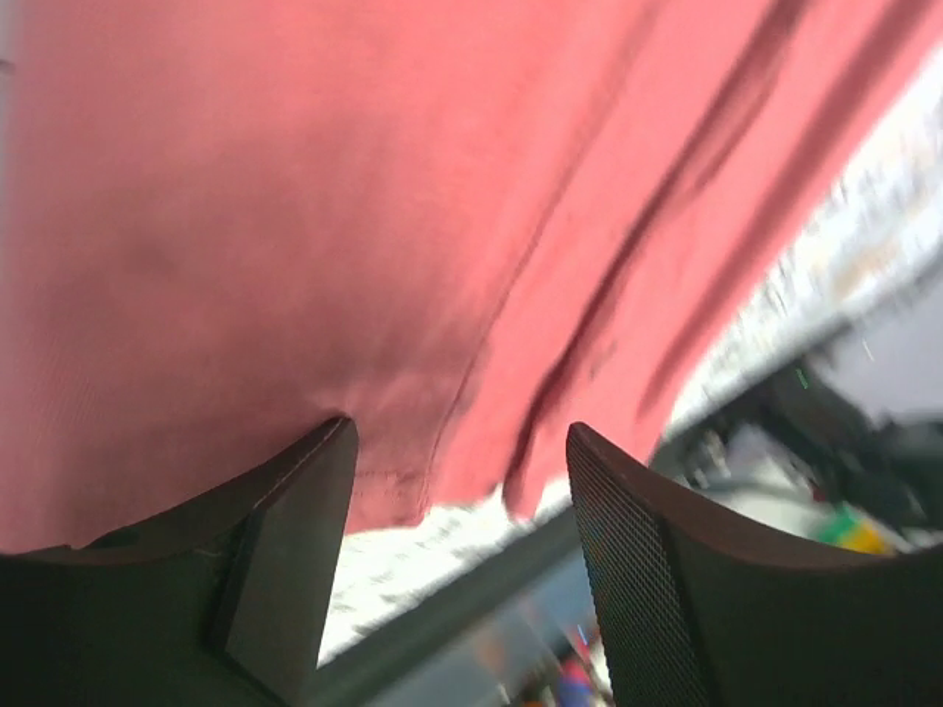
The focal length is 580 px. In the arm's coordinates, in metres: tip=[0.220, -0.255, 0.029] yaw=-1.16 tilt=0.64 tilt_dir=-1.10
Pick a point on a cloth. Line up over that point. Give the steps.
Cloth: pixel (463, 227)
Spot straight below the gripper: (419, 388)
Offset right in the image: about 0.012 m
Offset up in the image: about 0.049 m
Image right, in the arm's axes = (cos(yaw), sin(yaw)) = (cos(-1.16), sin(-1.16)) = (0.399, -0.917)
Image up, in the arm's axes = (-sin(yaw), cos(yaw)) = (0.917, 0.399)
Move = offset right * image right + offset up * image up = 0.012 * (0.399, -0.917) + 0.049 * (0.917, 0.399) = (0.050, 0.009) m
Goal = tip + move = (0.220, -0.255) + (0.050, 0.009) = (0.270, -0.246) m
Distance to move = sqrt(0.050^2 + 0.009^2) = 0.051 m
Lined up already (within 0.02 m)? 0.051 >= 0.02, so no
